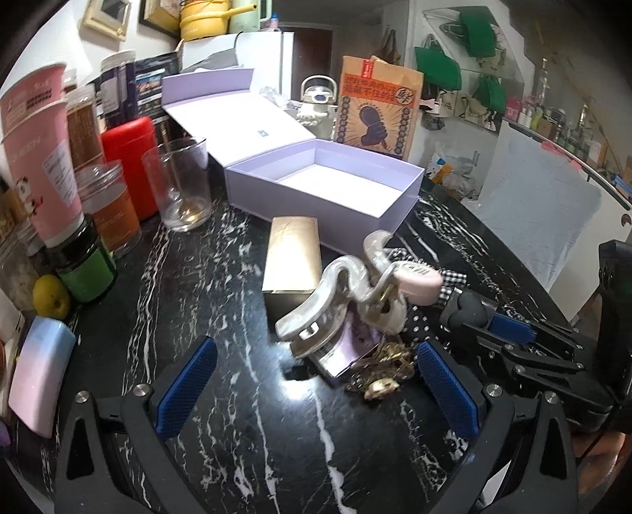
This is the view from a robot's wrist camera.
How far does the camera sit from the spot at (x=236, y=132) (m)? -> The depth is 0.33 m.
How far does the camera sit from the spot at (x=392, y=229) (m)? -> The depth is 0.28 m.
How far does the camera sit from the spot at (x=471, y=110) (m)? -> The depth is 1.64 m.
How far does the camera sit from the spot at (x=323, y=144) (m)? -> The depth is 0.43 m.
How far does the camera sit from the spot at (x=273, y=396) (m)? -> The depth is 0.15 m.
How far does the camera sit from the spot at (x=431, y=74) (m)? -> The depth is 1.26 m.
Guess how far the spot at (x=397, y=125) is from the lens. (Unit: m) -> Its depth is about 0.38 m.
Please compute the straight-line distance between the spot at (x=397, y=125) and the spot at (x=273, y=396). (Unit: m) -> Around 0.46 m, point to point.
